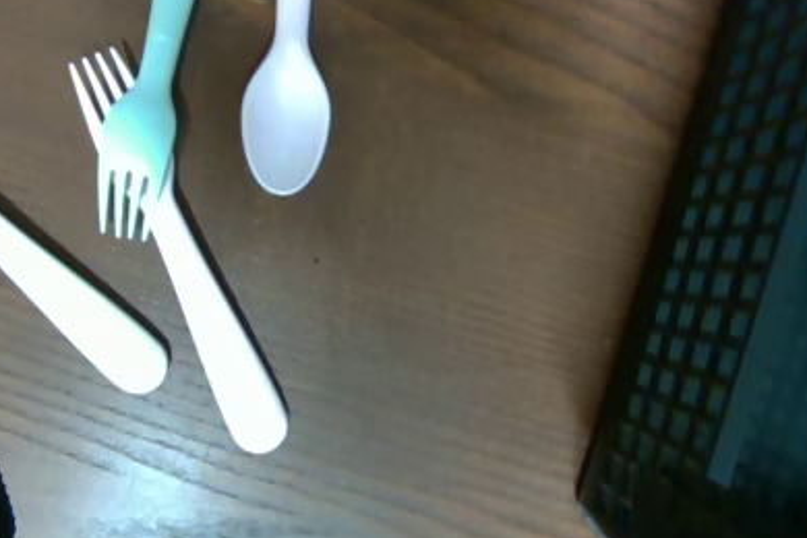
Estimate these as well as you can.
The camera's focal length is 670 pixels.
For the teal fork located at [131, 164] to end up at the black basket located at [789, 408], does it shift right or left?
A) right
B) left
A)

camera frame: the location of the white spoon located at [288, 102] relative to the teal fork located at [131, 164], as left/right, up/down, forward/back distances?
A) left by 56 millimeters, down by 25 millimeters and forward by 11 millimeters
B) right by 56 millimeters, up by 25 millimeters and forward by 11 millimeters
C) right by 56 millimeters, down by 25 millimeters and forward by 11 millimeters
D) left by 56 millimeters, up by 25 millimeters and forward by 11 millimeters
B)

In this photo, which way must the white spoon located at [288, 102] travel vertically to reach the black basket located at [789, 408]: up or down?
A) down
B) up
A)

